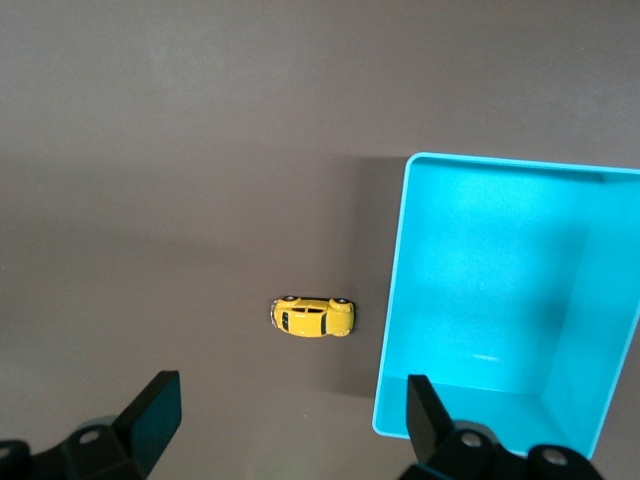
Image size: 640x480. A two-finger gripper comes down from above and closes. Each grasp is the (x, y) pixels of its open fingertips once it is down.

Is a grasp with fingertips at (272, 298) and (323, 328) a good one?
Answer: No

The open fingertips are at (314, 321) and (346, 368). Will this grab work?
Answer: No

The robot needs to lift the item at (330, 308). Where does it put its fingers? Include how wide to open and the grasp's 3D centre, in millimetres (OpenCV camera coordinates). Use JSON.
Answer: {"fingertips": [[296, 289], [331, 338]], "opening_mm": 82, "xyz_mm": [-11, 97, 515]}

